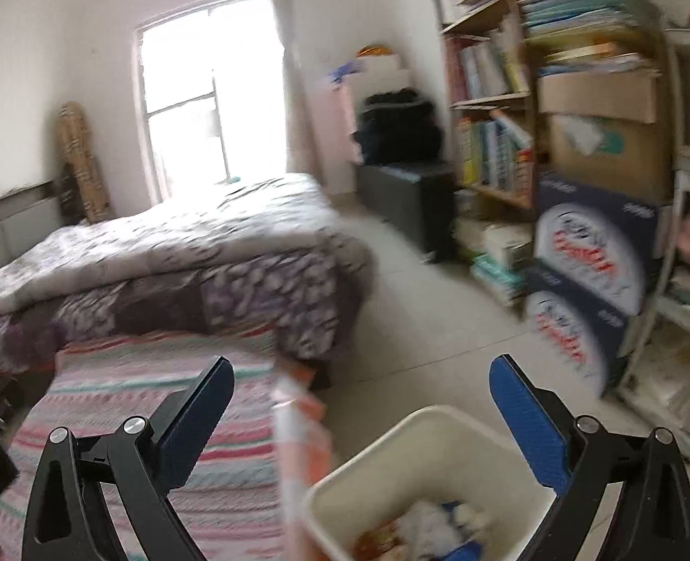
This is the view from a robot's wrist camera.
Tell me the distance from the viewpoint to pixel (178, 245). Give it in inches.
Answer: 27.6 in.
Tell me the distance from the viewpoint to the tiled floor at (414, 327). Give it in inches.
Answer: 38.4 in.
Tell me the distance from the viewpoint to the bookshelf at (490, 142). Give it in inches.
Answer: 36.3 in.
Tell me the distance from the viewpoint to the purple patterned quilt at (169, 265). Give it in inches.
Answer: 26.7 in.
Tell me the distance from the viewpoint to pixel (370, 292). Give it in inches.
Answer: 31.0 in.
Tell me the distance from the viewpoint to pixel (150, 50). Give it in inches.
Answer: 73.5 in.
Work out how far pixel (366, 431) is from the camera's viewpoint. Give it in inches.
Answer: 25.6 in.
